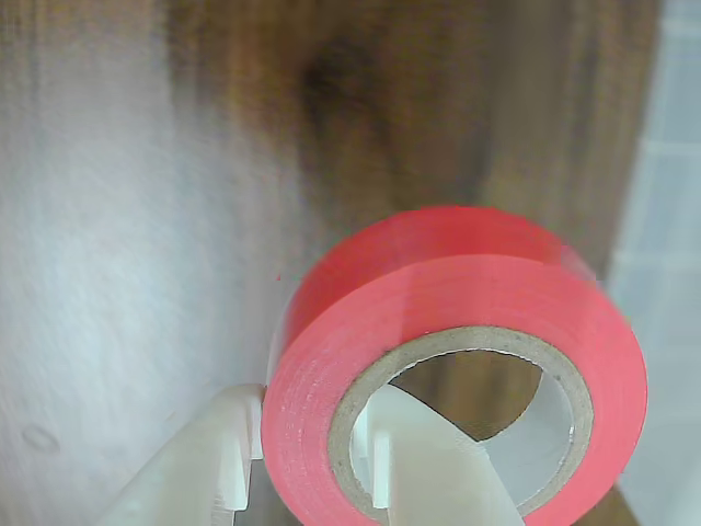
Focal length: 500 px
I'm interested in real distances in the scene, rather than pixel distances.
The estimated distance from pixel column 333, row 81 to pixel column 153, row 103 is 0.067 m.
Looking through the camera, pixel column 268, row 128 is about 0.181 m away.
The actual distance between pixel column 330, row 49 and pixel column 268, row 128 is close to 0.037 m.
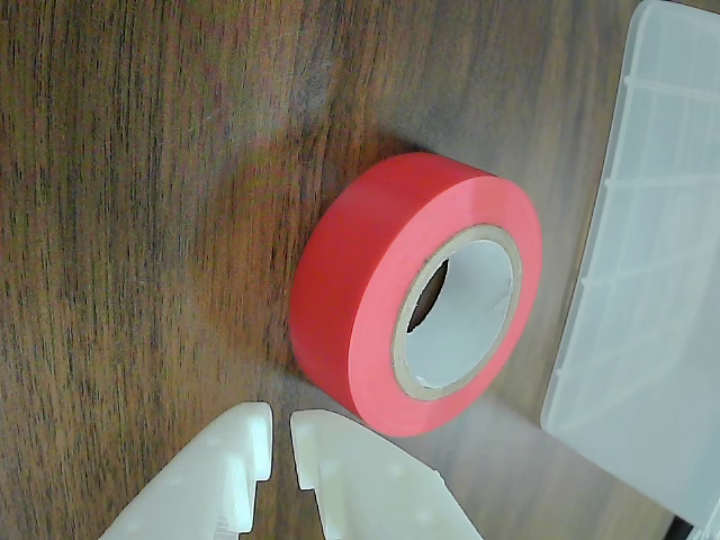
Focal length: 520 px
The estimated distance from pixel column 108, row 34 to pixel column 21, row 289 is 0.066 m.
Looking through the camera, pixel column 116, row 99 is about 0.108 m away.
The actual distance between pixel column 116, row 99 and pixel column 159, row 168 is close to 0.021 m.
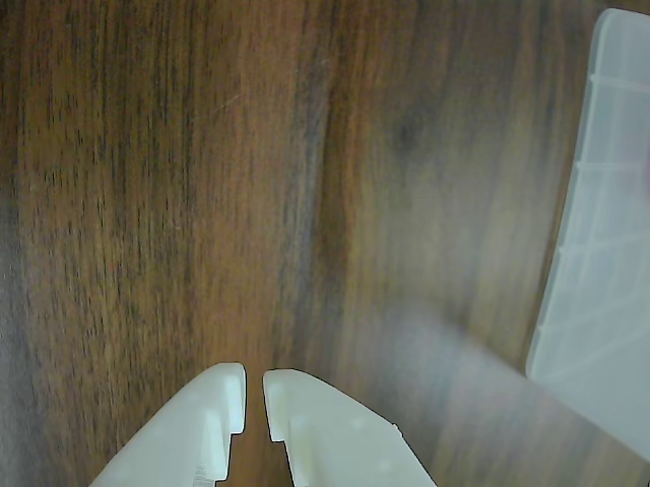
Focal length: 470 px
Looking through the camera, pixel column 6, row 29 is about 0.117 m away.
